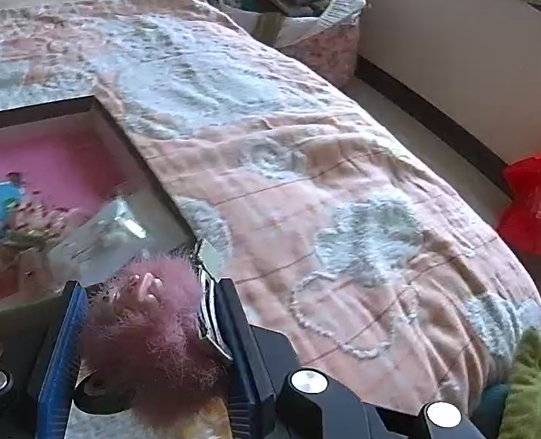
Calculate the distance from the surface at (344, 349) to the surface at (184, 231). (Unit: cm) Roughly is fine. Write numbers in words.

Fifteen centimetres.

Compute the norm of the vector from the surface at (483, 207) to the surface at (403, 352). (Unit: cm) Roughly is fine. Write numbers in words.

One hundred thirty-two centimetres.

Calculate the distance from the surface at (219, 383) to the surface at (377, 184). (Unit: cm) Roughly is fine. Write numbers in words.

Forty-three centimetres.

If you measured from the camera, would the surface at (219, 383) or the surface at (184, 231) be closer?

The surface at (219, 383).

